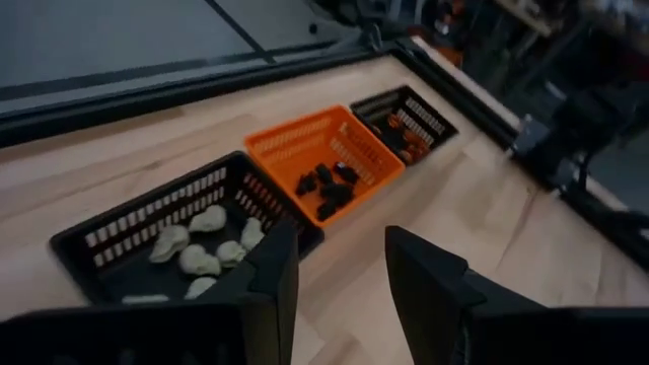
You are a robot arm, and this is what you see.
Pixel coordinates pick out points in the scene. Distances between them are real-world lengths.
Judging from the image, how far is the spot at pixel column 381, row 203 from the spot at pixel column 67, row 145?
33.2cm.

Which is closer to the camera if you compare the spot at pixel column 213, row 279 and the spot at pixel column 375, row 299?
The spot at pixel column 213, row 279.

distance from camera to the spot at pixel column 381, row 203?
41.3cm.

